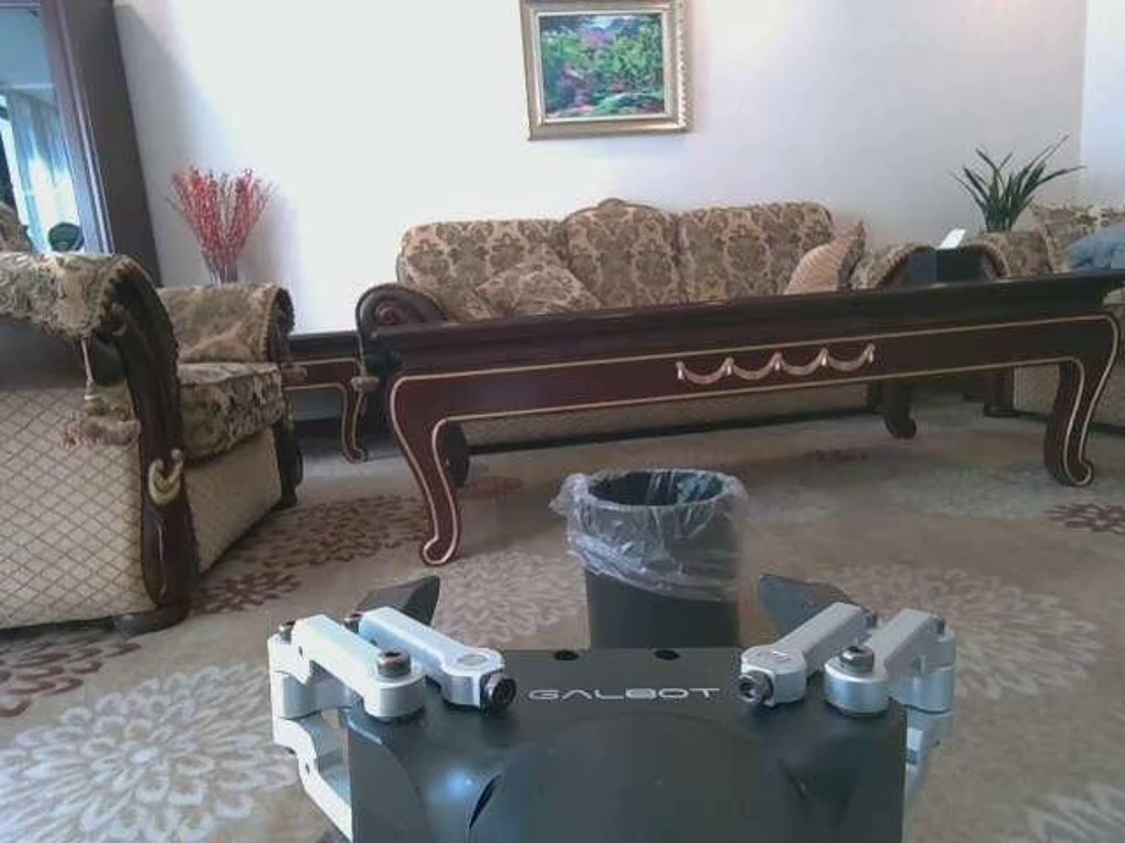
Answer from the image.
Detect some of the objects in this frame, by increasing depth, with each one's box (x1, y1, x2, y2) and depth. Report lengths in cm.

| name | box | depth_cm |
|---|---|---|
| black trash can | [552, 469, 747, 648] | 85.1 |
| beige upholstered armchair | [0, 242, 301, 632] | 122.0 |
| dark wooden coffee table | [371, 272, 1125, 566] | 142.8 |
| patterned throw pillow | [1032, 205, 1125, 272] | 237.2 |
| floral patterned sofa | [969, 205, 1125, 427] | 241.5 |
| wooden side table | [287, 332, 378, 462] | 260.0 |
| patterned throw pillow | [427, 288, 501, 321] | 267.5 |
| patterned throw pillow | [784, 223, 865, 295] | 290.2 |
| patterned throw pillow | [478, 248, 601, 316] | 296.7 |
| red decorative branches | [171, 167, 269, 283] | 314.4 |
| floral patterned sofa | [357, 198, 918, 444] | 319.3 |
| framed painting | [520, 0, 689, 140] | 333.8 |
| green potted plant | [953, 137, 1081, 232] | 339.2 |

